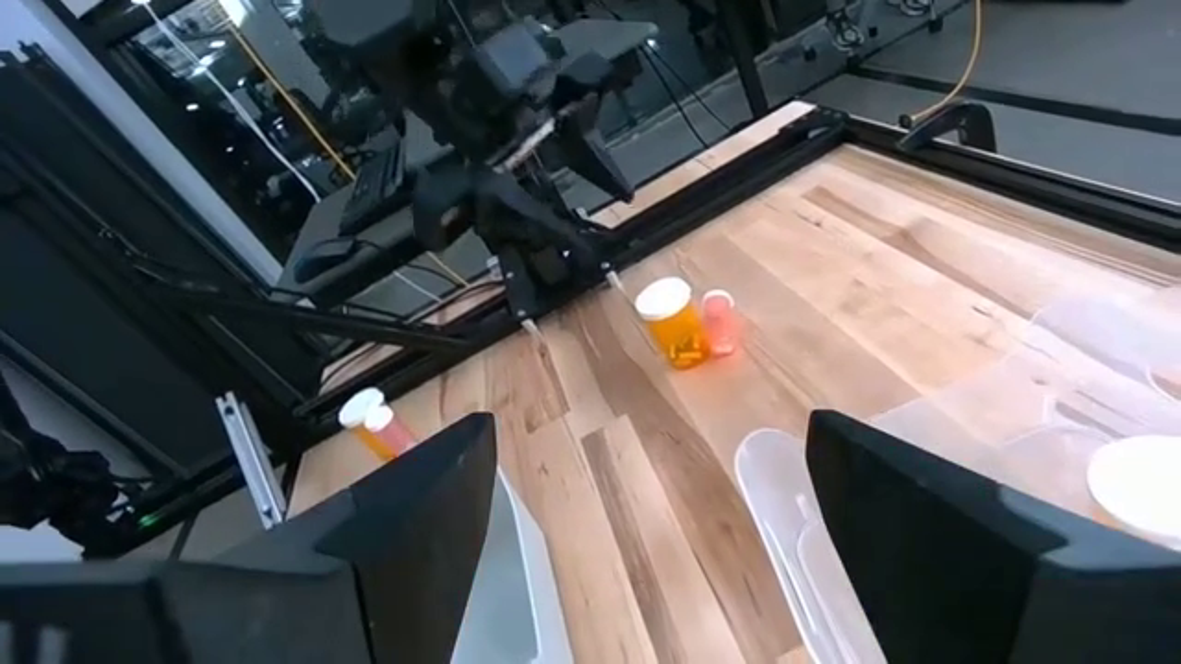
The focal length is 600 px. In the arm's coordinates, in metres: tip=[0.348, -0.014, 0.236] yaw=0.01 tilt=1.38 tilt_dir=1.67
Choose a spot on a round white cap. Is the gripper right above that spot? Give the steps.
Round white cap: pixel (1133, 471)
Where the gripper would land: below the image
Gap right in the image ≈ 0.109 m
Gap up in the image ≈ 0.046 m
Image right, in the arm's axes = (cos(yaw), sin(yaw)) = (cos(0.01), sin(0.01)) = (1.000, 0.010)
Image up, in the arm's axes = (-sin(yaw), cos(yaw)) = (-0.010, 1.000)
Move = gap right · image right + gap up · image up = 0.109 · (1.000, 0.010) + 0.046 · (-0.010, 1.000) = (0.109, 0.047) m
New position = tip + move = (0.348, -0.014) + (0.109, 0.047) = (0.457, 0.033) m
Length of the move = √(0.109² + 0.047²) = 0.119 m
Lined up (within 0.02 m)? 0.119 ≥ 0.02, so no
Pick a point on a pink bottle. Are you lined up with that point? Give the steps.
Pink bottle: pixel (720, 316)
Where the gripper would land: below the image
Gap right in the image ≈ -0.004 m
Gap up in the image ≈ 0.356 m
Image right, in the arm's axes = (cos(yaw), sin(yaw)) = (cos(0.01), sin(0.01)) = (1.000, 0.010)
Image up, in the arm's axes = (-sin(yaw), cos(yaw)) = (-0.010, 1.000)
Move = gap right · image right + gap up · image up = -0.004 · (1.000, 0.010) + 0.356 · (-0.010, 1.000) = (-0.008, 0.356) m
New position = tip + move = (0.348, -0.014) + (-0.008, 0.356) = (0.340, 0.342) m
Length of the move = √((-0.008)² + 0.356²) = 0.356 m
Lined up (within 0.02 m)? 0.356 ≥ 0.02, so no
